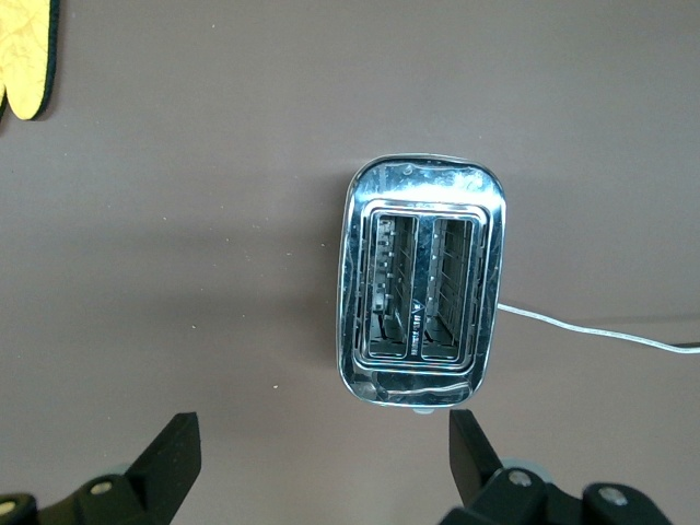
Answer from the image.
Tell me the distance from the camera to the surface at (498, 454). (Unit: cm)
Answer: 63.2 centimetres.
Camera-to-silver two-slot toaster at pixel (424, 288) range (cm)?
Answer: 41.0 centimetres or so.
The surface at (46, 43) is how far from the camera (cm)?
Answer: It's 53.0 centimetres away.
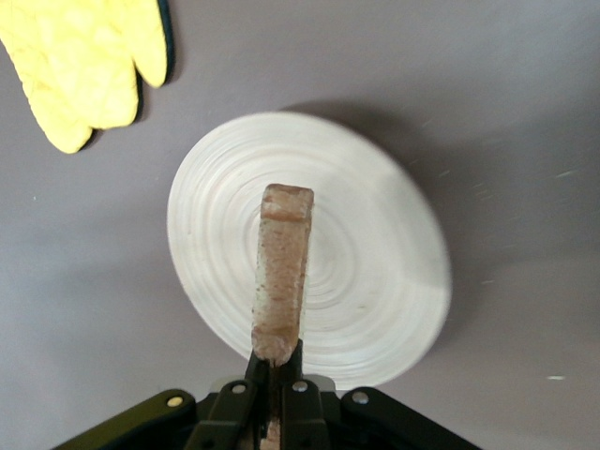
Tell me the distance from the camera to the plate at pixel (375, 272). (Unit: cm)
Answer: 35.2 centimetres.
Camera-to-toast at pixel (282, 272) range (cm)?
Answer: 13.3 centimetres or so.
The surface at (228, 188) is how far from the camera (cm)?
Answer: It's 38.2 centimetres away.
